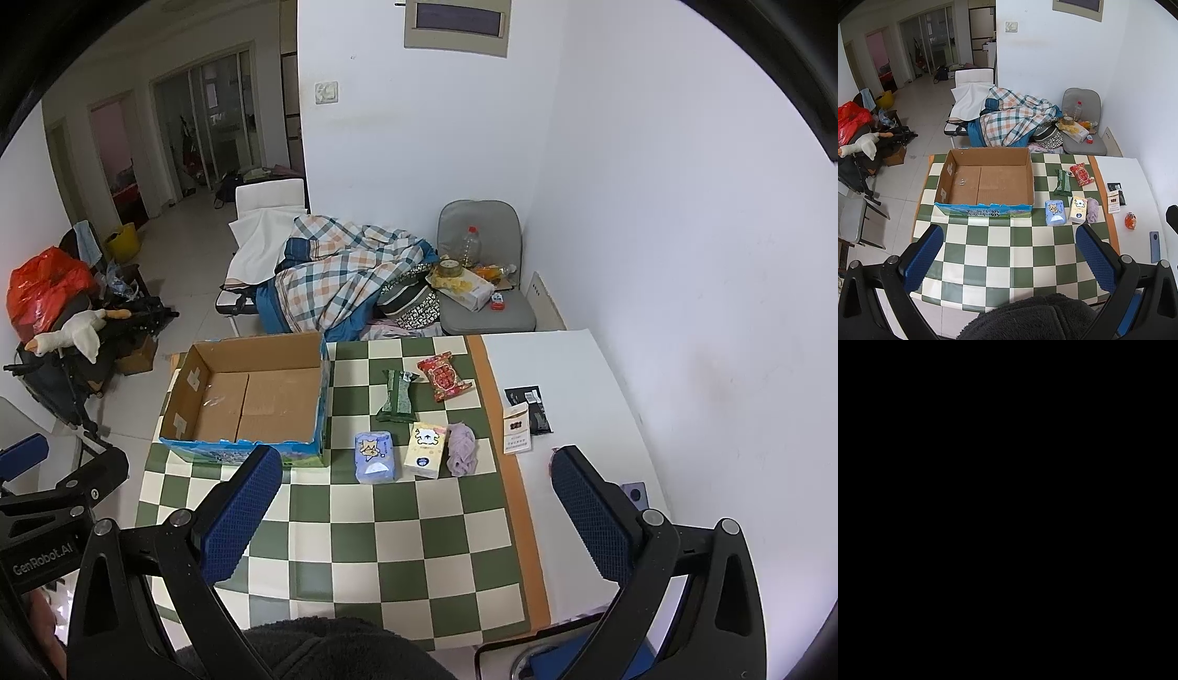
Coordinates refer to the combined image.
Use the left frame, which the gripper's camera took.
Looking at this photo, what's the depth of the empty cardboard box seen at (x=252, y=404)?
64.2 centimeters.

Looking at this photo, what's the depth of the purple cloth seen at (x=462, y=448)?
56.3 centimeters.

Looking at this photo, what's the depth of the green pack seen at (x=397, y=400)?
63.2 centimeters.

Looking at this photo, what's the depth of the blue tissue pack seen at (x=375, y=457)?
55.7 centimeters.

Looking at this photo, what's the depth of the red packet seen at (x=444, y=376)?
68.8 centimeters.

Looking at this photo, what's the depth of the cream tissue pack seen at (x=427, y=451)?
56.0 centimeters.

